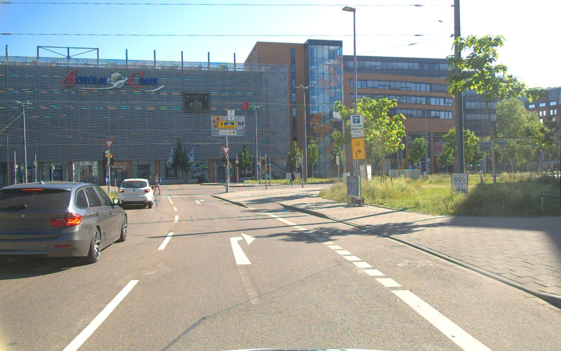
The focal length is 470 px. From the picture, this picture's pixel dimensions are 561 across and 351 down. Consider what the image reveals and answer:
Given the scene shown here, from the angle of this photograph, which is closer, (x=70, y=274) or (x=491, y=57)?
(x=70, y=274)

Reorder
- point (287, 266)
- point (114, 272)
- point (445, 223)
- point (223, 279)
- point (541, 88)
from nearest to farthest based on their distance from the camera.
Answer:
point (223, 279), point (114, 272), point (287, 266), point (445, 223), point (541, 88)

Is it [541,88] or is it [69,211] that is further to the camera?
[541,88]

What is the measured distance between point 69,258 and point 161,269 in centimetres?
139

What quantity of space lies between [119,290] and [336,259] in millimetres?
3874

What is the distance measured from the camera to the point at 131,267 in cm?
796

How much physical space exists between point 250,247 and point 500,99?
36.2ft

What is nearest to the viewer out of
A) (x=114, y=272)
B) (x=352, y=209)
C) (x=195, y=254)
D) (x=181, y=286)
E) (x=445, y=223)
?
(x=181, y=286)

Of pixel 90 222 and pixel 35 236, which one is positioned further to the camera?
pixel 90 222

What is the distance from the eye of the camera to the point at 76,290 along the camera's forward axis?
6511 mm

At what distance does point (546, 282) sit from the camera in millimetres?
6500

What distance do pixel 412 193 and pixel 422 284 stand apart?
18.5 meters

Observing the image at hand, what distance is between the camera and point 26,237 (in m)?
6.67

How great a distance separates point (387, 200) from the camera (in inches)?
853

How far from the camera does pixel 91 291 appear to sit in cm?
634

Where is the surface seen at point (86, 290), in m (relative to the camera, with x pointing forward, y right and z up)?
(6.33, -2.66, -1.50)

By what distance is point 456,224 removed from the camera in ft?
42.3

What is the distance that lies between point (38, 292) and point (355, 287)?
433 cm

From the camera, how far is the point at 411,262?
26.7 ft

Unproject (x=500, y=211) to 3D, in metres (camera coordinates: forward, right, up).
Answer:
(14.99, 6.84, -1.18)

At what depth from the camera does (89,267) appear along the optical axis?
7893mm

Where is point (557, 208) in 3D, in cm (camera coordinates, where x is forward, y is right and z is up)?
(1460, 845, -106)

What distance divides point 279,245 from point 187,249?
199cm
